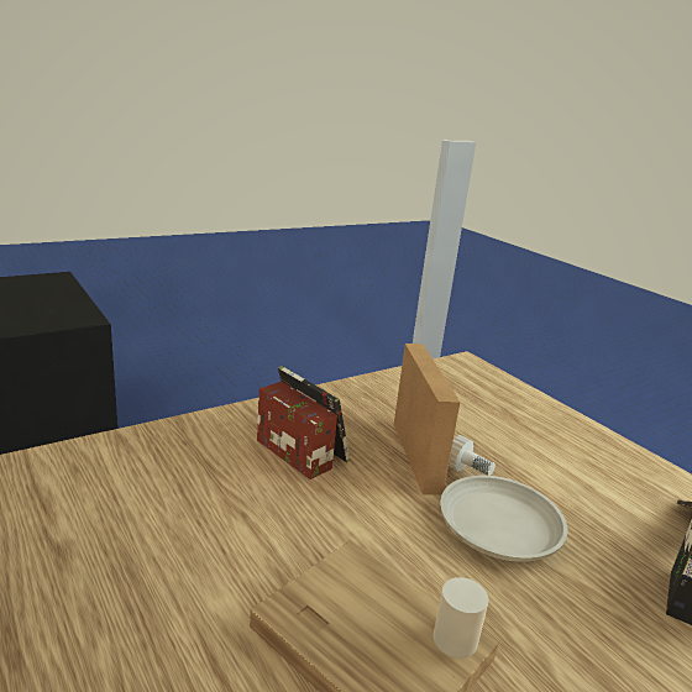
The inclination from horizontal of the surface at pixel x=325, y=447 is 90 deg.
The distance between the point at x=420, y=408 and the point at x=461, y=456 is 10 centimetres.
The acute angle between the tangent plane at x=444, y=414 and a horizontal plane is 90 deg.
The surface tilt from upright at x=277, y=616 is 90 deg.
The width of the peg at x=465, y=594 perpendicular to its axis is 4 centimetres.
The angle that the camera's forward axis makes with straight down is 66 deg.
